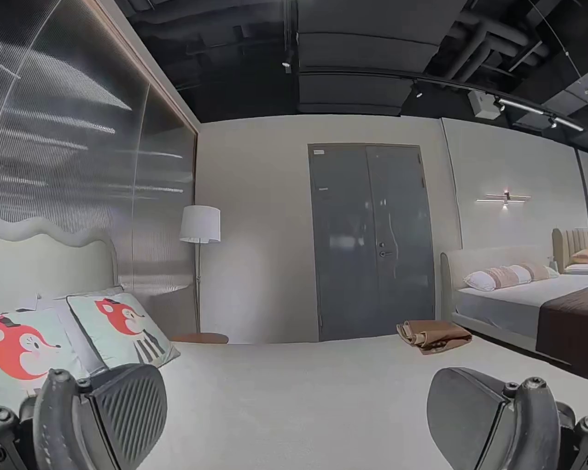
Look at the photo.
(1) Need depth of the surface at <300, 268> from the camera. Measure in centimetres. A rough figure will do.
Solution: 290 centimetres.
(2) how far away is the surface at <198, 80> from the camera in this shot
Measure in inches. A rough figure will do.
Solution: 128 inches.
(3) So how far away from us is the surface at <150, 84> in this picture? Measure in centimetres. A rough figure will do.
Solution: 191 centimetres.
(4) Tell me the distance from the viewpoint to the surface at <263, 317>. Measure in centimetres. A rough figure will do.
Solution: 282 centimetres.
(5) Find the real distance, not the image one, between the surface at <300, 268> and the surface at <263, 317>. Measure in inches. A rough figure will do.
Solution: 28 inches.
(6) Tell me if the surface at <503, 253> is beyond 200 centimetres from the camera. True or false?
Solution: True.
